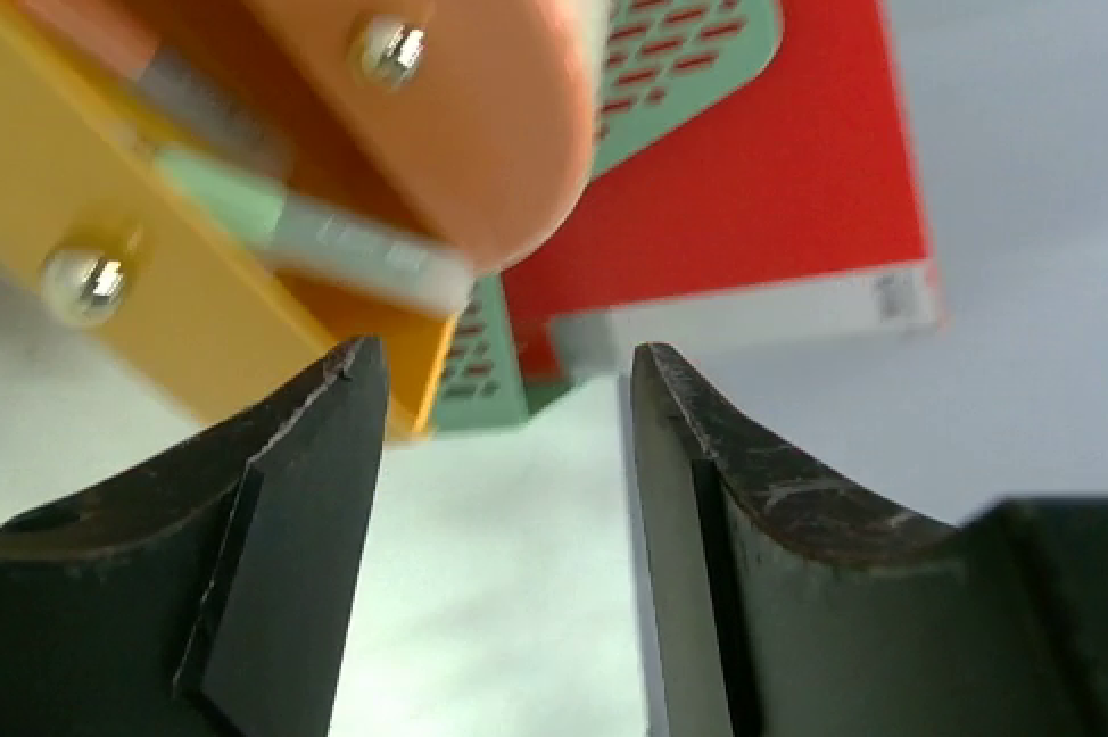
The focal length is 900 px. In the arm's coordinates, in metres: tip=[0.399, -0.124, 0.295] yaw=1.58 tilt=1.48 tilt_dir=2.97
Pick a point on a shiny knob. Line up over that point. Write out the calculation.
Shiny knob: at (83, 283)
Going straight down, the gripper lands: left of the image
Offset right in the image: about 0.007 m
Offset up in the image: about 0.045 m
Image right, in the arm's axes = (cos(yaw), sin(yaw)) = (cos(1.58), sin(1.58)) = (-0.009, 1.000)
Image up, in the arm's axes = (-sin(yaw), cos(yaw)) = (-1.000, -0.009)
Move = offset right * image right + offset up * image up = 0.007 * (-0.009, 1.000) + 0.045 * (-1.000, -0.009) = (-0.045, 0.007) m
Target = tip + move = (0.399, -0.124) + (-0.045, 0.007) = (0.354, -0.117) m
Distance to move = sqrt((-0.045)^2 + 0.007^2) = 0.046 m
Lined up before the move (within 0.02 m)? 0.046 >= 0.02, so no
